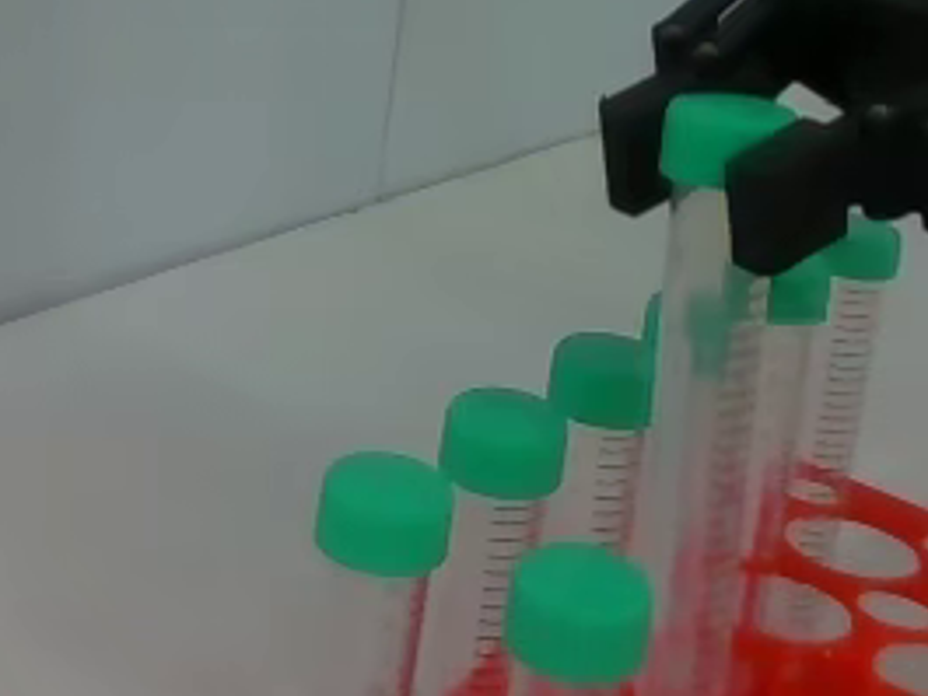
### If you walked around to the far side and faced the camera, would the test tube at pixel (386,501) be on your right or left relative to the green screw cap at pixel (579,603)?
Right.

### If the photo were rotated 90 degrees counterclockwise, would the green screw cap at pixel (579,603) appear above or below the test tube?
Above.

